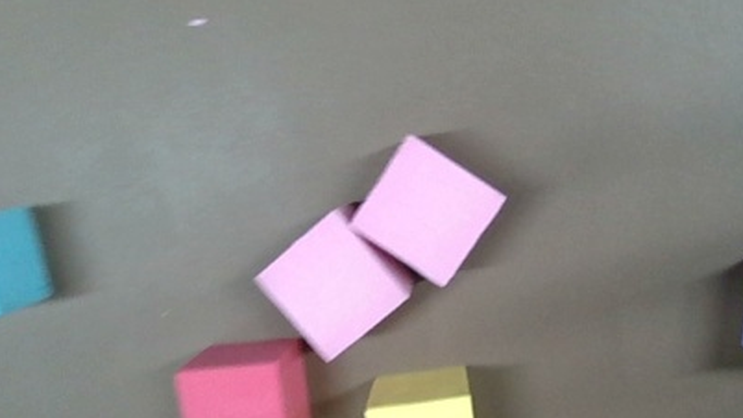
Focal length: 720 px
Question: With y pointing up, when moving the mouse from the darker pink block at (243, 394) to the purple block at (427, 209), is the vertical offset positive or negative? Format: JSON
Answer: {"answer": "positive"}

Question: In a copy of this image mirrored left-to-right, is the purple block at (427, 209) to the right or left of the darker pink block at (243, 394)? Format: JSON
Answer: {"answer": "left"}

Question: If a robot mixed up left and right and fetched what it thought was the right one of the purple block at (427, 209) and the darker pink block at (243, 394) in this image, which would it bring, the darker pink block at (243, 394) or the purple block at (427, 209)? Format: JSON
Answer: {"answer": "the darker pink block"}

